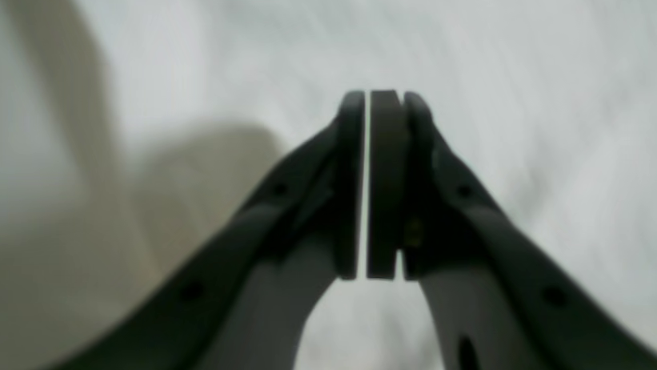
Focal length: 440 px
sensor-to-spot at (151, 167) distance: 15.1cm.
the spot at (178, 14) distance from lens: 15.3cm.
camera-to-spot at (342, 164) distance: 9.7cm.
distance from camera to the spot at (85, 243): 15.1cm.
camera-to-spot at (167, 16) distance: 15.3cm.
